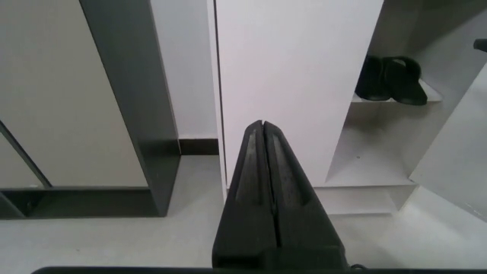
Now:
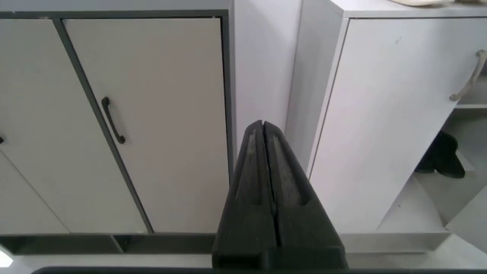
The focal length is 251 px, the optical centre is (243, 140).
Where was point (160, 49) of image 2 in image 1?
out of view
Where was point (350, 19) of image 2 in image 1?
out of view
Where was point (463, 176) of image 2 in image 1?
[424, 103]
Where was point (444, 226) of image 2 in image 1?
[407, 177]
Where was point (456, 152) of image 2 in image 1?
[419, 80]
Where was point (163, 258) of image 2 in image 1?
[74, 223]
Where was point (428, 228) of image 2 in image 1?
[389, 179]
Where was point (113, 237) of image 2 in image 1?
[3, 194]
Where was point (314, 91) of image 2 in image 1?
out of view
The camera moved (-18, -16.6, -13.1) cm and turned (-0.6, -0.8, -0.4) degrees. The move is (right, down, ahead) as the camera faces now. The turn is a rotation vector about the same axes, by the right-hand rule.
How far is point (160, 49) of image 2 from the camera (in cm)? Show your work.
Match in image 1: out of view, so can't triangulate
Depth ~ 37.0 cm
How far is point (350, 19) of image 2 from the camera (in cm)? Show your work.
Match in image 1: out of view, so can't triangulate
Depth ~ 33.9 cm
